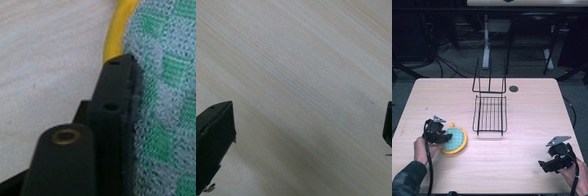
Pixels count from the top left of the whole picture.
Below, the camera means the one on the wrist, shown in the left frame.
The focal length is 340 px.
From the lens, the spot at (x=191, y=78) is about 8.8 cm away.
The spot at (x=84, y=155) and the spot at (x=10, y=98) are 7.8 cm apart.
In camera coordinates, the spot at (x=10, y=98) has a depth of 13.7 cm.
